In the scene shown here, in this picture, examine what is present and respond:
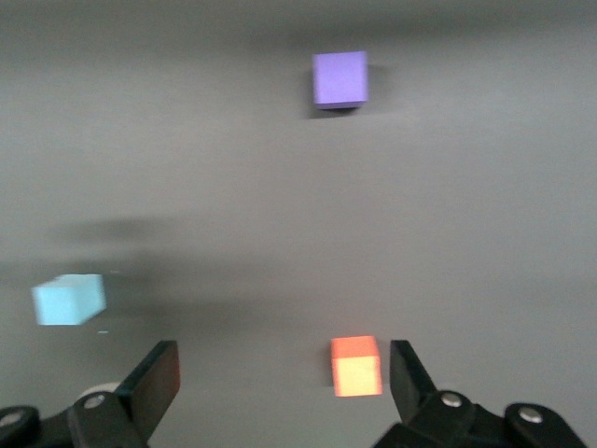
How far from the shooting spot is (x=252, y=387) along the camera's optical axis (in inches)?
23.65

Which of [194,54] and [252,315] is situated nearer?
[194,54]

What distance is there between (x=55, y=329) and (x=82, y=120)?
349 millimetres

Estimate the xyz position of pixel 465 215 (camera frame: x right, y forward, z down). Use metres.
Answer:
(0.243, 0.529, -0.015)

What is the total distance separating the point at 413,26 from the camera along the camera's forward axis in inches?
19.12

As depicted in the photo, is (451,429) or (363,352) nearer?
(451,429)

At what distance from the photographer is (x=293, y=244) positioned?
0.55 m

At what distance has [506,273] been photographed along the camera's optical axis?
54.2 centimetres

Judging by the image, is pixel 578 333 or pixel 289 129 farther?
pixel 578 333

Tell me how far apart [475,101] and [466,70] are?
0.04m

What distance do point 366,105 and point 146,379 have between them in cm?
46.8

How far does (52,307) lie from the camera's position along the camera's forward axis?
20.86 inches

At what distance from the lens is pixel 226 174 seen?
536 mm

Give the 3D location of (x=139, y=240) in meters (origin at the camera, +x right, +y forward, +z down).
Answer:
(-0.253, 0.563, 0.023)

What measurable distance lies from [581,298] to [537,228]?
133 mm

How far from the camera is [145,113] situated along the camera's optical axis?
1.725 feet

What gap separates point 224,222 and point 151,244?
0.12 meters

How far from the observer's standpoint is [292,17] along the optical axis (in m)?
0.49

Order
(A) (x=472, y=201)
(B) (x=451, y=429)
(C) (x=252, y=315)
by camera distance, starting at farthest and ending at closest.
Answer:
(C) (x=252, y=315), (A) (x=472, y=201), (B) (x=451, y=429)

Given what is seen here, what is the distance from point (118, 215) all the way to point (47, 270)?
0.16 m

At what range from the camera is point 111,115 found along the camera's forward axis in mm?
529

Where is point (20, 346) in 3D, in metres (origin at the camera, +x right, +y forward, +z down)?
(-0.481, 0.612, 0.208)

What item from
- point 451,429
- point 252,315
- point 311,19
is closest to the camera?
point 451,429
